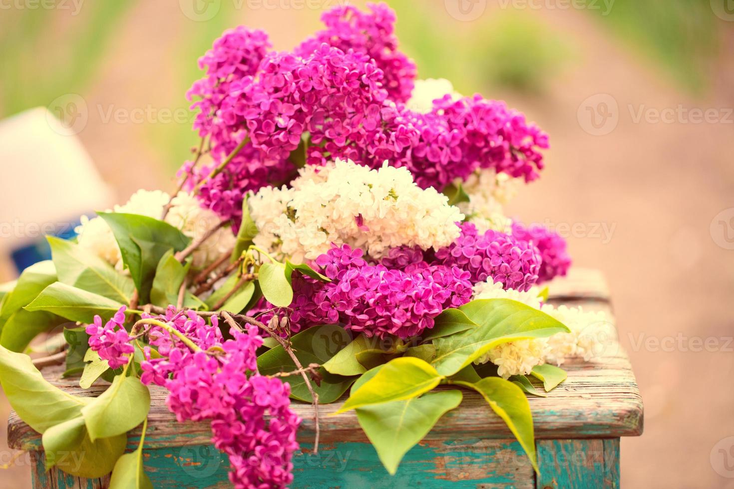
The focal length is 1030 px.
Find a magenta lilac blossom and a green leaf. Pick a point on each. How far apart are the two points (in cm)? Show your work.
Magenta lilac blossom: at (493, 258), depth ≈ 60.6 cm
Green leaf: at (492, 331), depth ≈ 56.4 cm
Offset in the image plane ≈ 4.0 cm
Depth offset = 60.6 - 56.4 = 4.2 cm
Distance = sqrt(offset in the image plane^2 + depth offset^2) = sqrt(4.0^2 + 4.2^2) = 5.8 cm
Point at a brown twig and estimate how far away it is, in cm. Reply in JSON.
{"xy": [289, 353], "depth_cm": 56.3}
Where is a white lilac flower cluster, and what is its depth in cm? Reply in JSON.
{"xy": [351, 212], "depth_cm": 58.1}
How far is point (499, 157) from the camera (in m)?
0.693
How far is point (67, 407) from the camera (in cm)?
55.1
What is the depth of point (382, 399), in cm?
52.4
